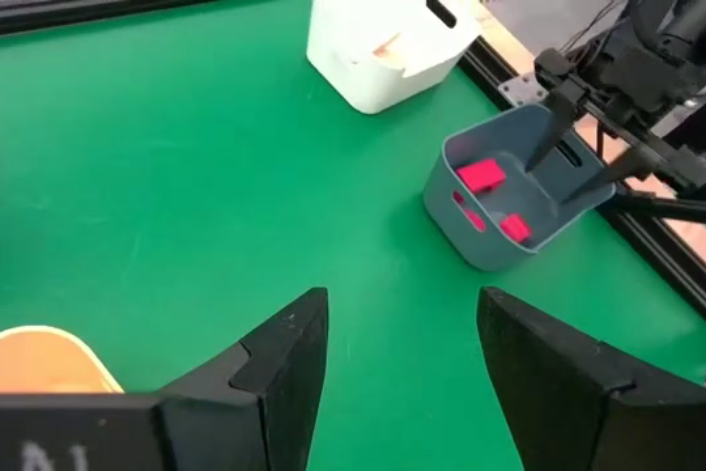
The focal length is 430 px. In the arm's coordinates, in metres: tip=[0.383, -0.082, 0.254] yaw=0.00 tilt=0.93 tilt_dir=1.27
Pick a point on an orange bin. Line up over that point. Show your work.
Orange bin: at (20, 360)
Where the gripper would land: (251, 425)
Offset right in the image ≈ -0.143 m
Offset up in the image ≈ 0.023 m
Image right, in the arm's axes = (cos(yaw), sin(yaw)) = (cos(0.00), sin(0.00)) = (1.000, 0.000)
Image up, in the arm's axes = (-sin(yaw), cos(yaw)) = (0.000, 1.000)
Move = offset right · image right + offset up · image up = -0.143 · (1.000, 0.000) + 0.023 · (0.000, 1.000) = (-0.143, 0.023) m
New position = tip + move = (0.383, -0.082) + (-0.143, 0.023) = (0.240, -0.059) m
Length of the move = √((-0.143)² + 0.023²) = 0.145 m
Lined up before the move (within 0.02 m)? 0.145 ≥ 0.02, so no
